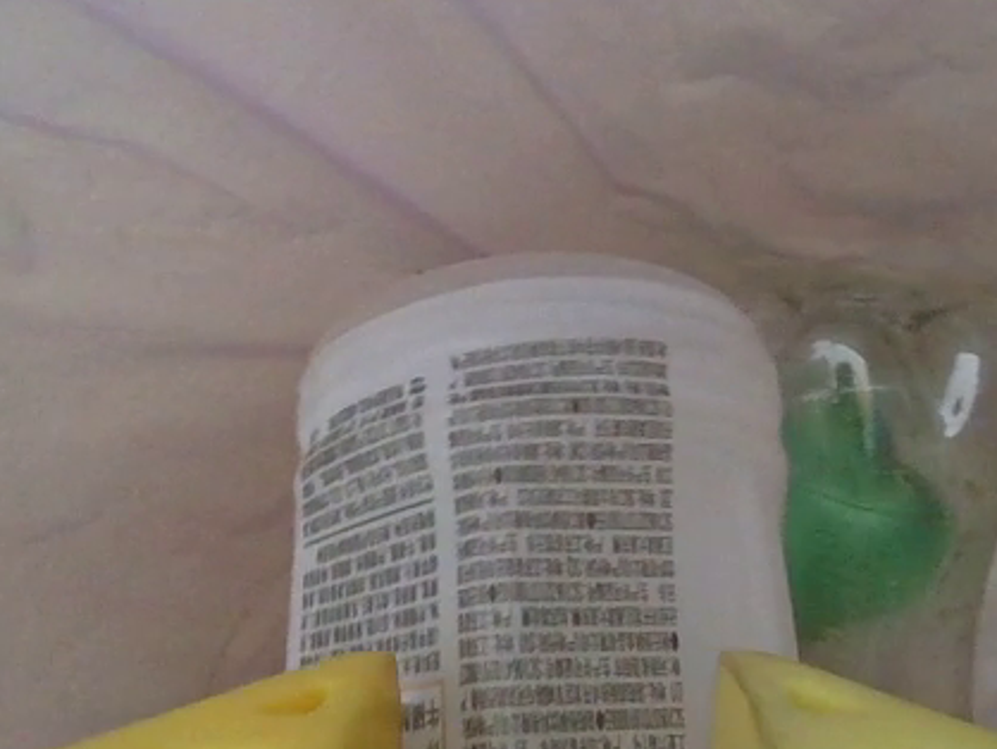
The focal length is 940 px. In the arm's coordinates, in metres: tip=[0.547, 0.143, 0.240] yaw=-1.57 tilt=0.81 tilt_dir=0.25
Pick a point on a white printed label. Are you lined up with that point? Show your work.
White printed label: at (537, 509)
Where the gripper would land, going straight down: (557, 700)
Error right in the picture ≈ -0.001 m
Error up in the picture ≈ 0.018 m
Picture right, in the arm's axes = (cos(yaw), sin(yaw)) = (cos(-1.57), sin(-1.57)) = (0.001, -1.000)
Picture up, in the arm's axes = (-sin(yaw), cos(yaw)) = (1.000, 0.001)
Move = error right * picture right + error up * picture up = -0.001 * (0.001, -1.000) + 0.018 * (1.000, 0.001) = (0.018, 0.001) m
New position = tip + move = (0.547, 0.143) + (0.018, 0.001) = (0.565, 0.144) m
Length of the move = sqrt(0.018^2 + 0.001^2) = 0.018 m
Lined up (within 0.02 m)? 0.018 < 0.02, so yes
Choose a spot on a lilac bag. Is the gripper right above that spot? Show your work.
Lilac bag: at (263, 79)
Where the gripper would land, going straight down: (557, 700)
Error right in the picture ≈ -0.034 m
Error up in the picture ≈ 0.070 m
Picture right, in the arm's axes = (cos(yaw), sin(yaw)) = (cos(-1.57), sin(-1.57)) = (0.001, -1.000)
Picture up, in the arm's axes = (-sin(yaw), cos(yaw)) = (1.000, 0.001)
Move = error right * picture right + error up * picture up = -0.034 * (0.001, -1.000) + 0.070 * (1.000, 0.001) = (0.070, 0.034) m
New position = tip + move = (0.547, 0.143) + (0.070, 0.034) = (0.617, 0.177) m
Length of the move = sqrt(0.070^2 + 0.034^2) = 0.078 m
Lined up (within 0.02 m)? 0.078 >= 0.02, so no
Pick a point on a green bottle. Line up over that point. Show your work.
Green bottle: at (864, 509)
Where the gripper would land, going straight down: (557, 700)
Error right in the picture ≈ 0.035 m
Error up in the picture ≈ 0.029 m
Picture right, in the arm's axes = (cos(yaw), sin(yaw)) = (cos(-1.57), sin(-1.57)) = (0.001, -1.000)
Picture up, in the arm's axes = (-sin(yaw), cos(yaw)) = (1.000, 0.001)
Move = error right * picture right + error up * picture up = 0.035 * (0.001, -1.000) + 0.029 * (1.000, 0.001) = (0.029, -0.035) m
New position = tip + move = (0.547, 0.143) + (0.029, -0.035) = (0.576, 0.108) m
Length of the move = sqrt(0.029^2 + (-0.035)^2) = 0.045 m
Lined up already (within 0.02 m)? 0.045 >= 0.02, so no
